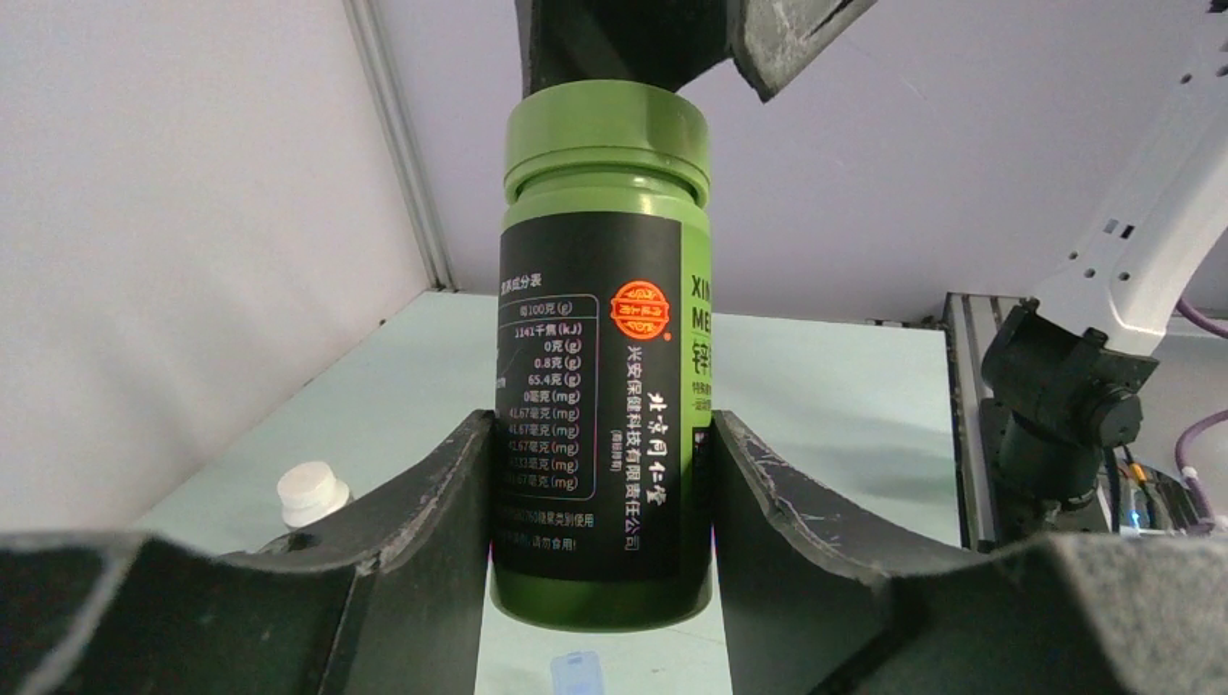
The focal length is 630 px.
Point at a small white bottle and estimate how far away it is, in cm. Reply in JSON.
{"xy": [313, 493], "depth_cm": 46.4}
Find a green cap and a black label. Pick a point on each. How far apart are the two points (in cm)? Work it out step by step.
Green cap: at (590, 122), depth: about 13.0 cm
Black label: at (590, 404), depth: about 12.2 cm
Gap across the image: about 5.8 cm
Depth gap = 13.0 - 12.2 = 0.8 cm
Straight-line distance = sqrt(gap across the image^2 + depth gap^2) = sqrt(5.8^2 + 0.8^2) = 5.9 cm
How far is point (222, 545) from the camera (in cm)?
54.5
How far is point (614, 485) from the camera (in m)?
0.121
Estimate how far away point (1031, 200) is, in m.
0.663
